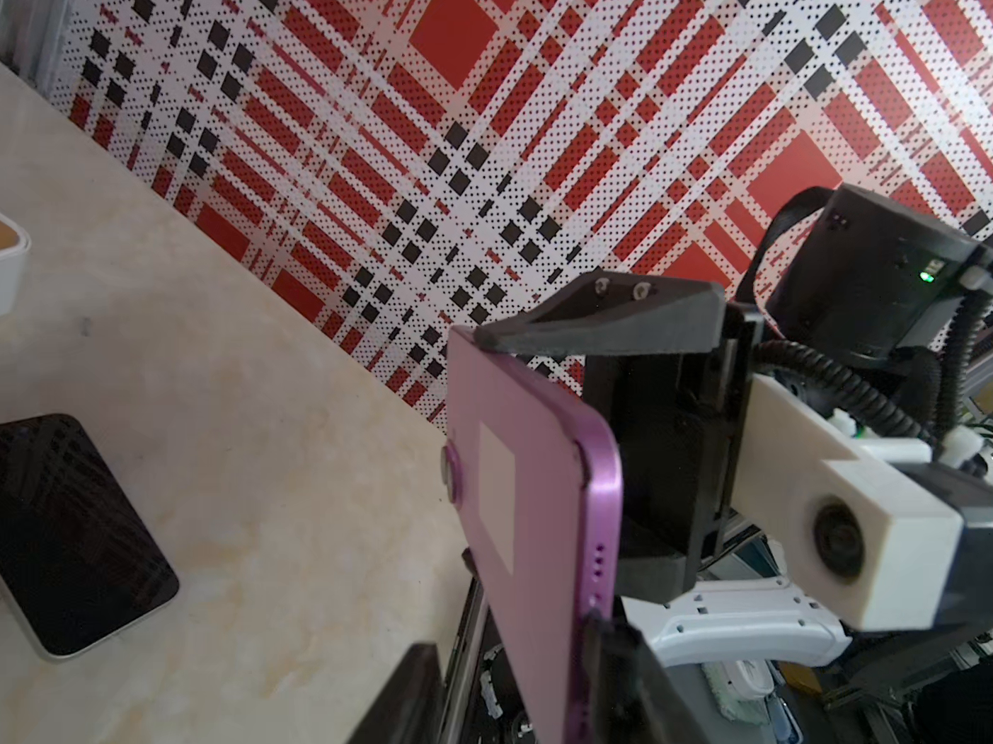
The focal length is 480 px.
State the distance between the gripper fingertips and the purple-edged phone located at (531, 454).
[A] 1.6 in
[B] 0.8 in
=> A
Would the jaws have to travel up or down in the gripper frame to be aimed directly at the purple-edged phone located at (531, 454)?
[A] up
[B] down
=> A
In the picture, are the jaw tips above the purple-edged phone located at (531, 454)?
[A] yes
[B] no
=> B
